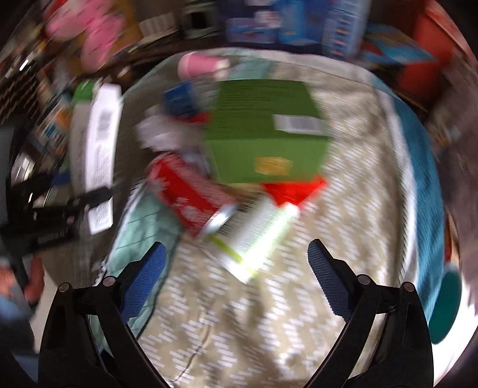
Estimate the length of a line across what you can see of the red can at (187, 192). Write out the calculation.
Real size: about 4.5 cm
Edge pixels: (173, 210), (202, 174)
Apparent size = sqrt((202 - 173)^2 + (210 - 174)^2) = 46 px
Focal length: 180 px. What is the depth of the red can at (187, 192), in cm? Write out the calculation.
Distance from the camera = focal length * real size / apparent size = 180 * 4.5 / 46 = 17.6 cm
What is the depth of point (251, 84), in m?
0.155
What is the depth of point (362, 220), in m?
0.197
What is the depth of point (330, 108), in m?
0.286
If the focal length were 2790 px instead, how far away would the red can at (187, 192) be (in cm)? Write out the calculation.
Distance from the camera = focal length * real size / apparent size = 2790 * 4.5 / 46 = 272.9 cm
